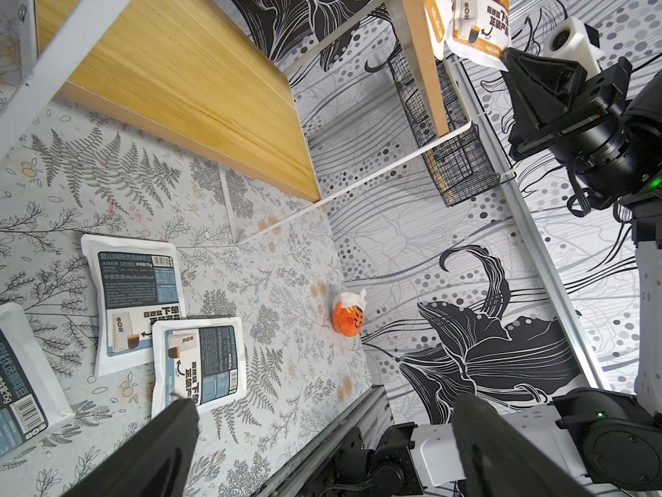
Operator: How far does the camera sit from the spot at pixel (148, 418)? Use a full sentence.
Robot: Along the camera's viewing axis, the spot at pixel (148, 418) is 262 millimeters out.
Operator: What's the length of the vector from the spot at pixel (524, 64) to the spot at pixel (224, 421)? Use a full sentence.
Robot: distance from the spot at pixel (524, 64) to the spot at pixel (224, 421) is roughly 494 millimeters
Operator: Determine the distance from the spot at pixel (169, 20) to the spot at pixel (148, 418). Use a full sentence.
Robot: In the real scene, the spot at pixel (169, 20) and the spot at pixel (148, 418) are separated by 335 millimeters, point to point.
Operator: How much distance lies between the spot at pixel (526, 236) and the spot at pixel (81, 35), point to point? Use a full sentence.
Robot: The distance from the spot at pixel (526, 236) to the spot at pixel (81, 35) is 746 millimeters.
Operator: how about the spot at pixel (526, 236), is it farther than 1500 millimeters from the camera
True or false?
Robot: False.
Operator: Given the spot at pixel (80, 132) and the spot at pixel (81, 35), return the one farther from the camera. Use a full sentence.
Robot: Between the spot at pixel (80, 132) and the spot at pixel (81, 35), the more distant from the lens is the spot at pixel (80, 132).
Operator: In terms of distance from the camera, by what margin does the spot at pixel (224, 421) exceed the spot at pixel (169, 20)? Use a full sentence.
Robot: In this image, the spot at pixel (224, 421) is behind the spot at pixel (169, 20) by roughly 105 millimeters.
